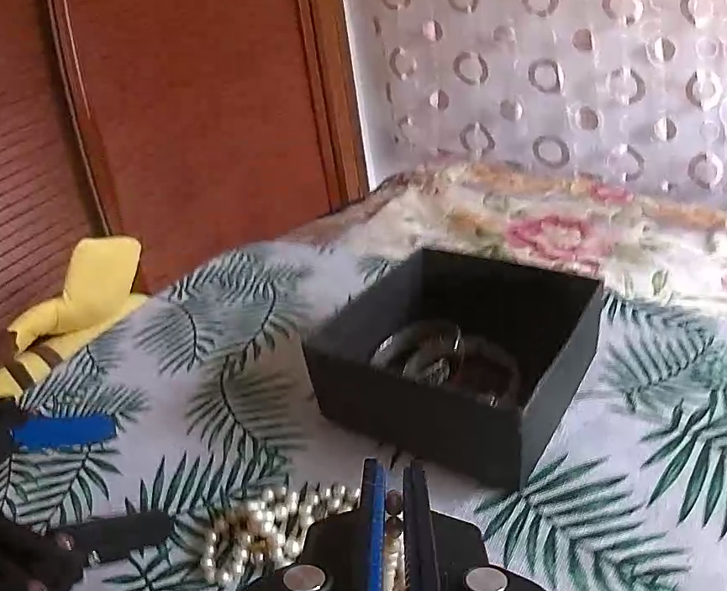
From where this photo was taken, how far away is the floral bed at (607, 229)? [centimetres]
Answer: ~114.6 centimetres
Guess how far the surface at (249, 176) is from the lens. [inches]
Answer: ~48.4 inches
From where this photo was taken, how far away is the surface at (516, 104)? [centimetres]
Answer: ~199.8 centimetres
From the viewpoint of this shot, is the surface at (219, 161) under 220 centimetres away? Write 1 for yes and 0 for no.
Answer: 1
